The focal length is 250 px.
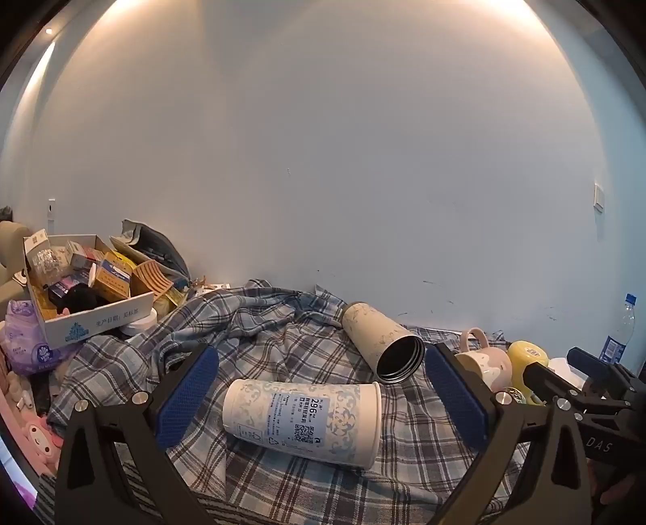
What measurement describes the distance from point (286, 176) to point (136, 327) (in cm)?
40.7

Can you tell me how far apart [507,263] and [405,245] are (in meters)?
0.30

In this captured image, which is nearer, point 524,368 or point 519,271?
point 524,368

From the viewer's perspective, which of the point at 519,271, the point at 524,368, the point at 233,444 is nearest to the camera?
the point at 233,444

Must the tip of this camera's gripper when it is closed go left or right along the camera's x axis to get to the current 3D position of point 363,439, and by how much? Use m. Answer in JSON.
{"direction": "right", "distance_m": 0.033}

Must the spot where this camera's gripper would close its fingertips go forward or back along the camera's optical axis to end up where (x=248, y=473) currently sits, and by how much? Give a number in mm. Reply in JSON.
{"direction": "forward", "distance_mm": 33}

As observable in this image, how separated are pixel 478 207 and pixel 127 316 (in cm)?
70.6

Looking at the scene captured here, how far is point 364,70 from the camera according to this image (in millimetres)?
424

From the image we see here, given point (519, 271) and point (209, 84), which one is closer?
point (209, 84)

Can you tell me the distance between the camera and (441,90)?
42.1 cm

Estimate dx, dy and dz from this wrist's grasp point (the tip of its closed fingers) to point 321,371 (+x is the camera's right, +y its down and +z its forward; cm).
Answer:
(-0.2, 11.2, 21.9)

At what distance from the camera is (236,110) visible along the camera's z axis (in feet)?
1.52

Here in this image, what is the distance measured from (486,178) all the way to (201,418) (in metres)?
0.69

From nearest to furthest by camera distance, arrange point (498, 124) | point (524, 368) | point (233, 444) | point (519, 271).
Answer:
point (233, 444) → point (524, 368) → point (498, 124) → point (519, 271)

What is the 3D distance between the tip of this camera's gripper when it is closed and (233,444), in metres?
0.17

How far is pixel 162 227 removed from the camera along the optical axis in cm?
53.9

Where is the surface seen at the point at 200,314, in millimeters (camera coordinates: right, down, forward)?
(-169, 59, 313)

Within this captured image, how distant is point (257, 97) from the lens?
1.490 ft

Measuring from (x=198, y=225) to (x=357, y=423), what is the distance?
1.770 ft

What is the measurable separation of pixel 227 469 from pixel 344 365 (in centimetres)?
24.9

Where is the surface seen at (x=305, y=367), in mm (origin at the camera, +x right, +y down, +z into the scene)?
(-26, 141, 351)

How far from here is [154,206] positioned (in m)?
0.53

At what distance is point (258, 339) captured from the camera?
1.264 feet

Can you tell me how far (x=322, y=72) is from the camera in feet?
1.41

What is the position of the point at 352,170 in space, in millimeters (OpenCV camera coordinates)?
(62, -216, 491)

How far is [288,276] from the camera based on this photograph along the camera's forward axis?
0.56 metres

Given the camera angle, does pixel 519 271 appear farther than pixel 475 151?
Yes
